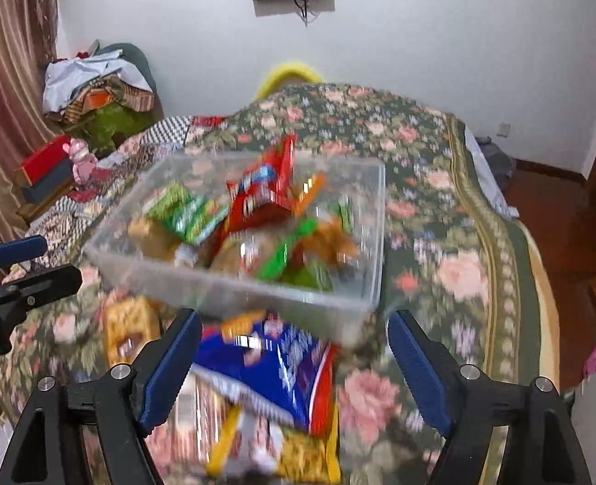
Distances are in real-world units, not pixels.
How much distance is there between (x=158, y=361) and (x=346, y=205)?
0.672 feet

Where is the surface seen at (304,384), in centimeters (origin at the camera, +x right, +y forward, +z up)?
(0.4, 14.7, -8.0)

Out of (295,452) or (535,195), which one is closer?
(295,452)

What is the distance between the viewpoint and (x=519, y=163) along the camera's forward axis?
1392mm

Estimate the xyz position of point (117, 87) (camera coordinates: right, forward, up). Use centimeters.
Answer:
(-100.8, 118.8, 87.1)

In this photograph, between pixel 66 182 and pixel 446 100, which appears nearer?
pixel 66 182

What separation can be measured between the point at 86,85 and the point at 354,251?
1.673 m

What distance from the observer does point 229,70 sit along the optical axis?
4.486 ft

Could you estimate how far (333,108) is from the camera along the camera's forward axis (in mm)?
626

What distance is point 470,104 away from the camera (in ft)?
4.102

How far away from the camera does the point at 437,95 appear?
4.177 feet

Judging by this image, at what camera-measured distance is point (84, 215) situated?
25.26 inches

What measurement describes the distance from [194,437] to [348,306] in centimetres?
13.1

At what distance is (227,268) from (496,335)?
230mm

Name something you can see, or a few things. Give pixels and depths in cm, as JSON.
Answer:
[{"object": "bin", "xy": [348, 305], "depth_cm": 16.3}, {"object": "blue bag", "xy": [270, 370], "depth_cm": 15.2}, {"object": "yellow packet", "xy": [302, 457], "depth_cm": 12.9}]

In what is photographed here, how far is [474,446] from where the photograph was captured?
1.72 inches

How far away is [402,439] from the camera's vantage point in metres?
0.151

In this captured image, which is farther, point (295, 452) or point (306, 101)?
point (306, 101)
